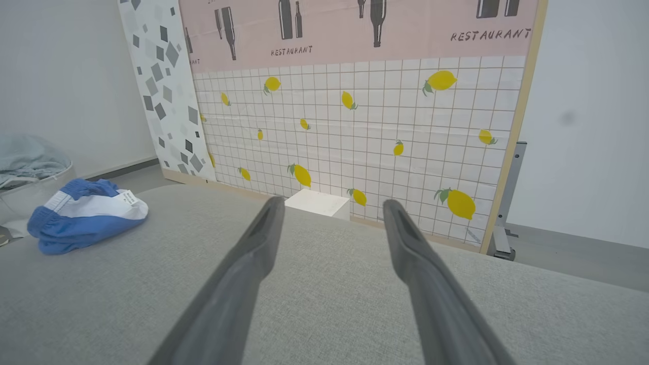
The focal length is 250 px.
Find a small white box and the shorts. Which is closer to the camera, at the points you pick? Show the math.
Small white box: pixel (317, 203), depth ~ 93.3 cm
Shorts: pixel (83, 215), depth ~ 34.9 cm
Compare the depths: 34.9 < 93.3
Closer to the camera: shorts
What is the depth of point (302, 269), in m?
0.294
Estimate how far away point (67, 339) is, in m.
0.218
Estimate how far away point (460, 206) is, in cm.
76.6
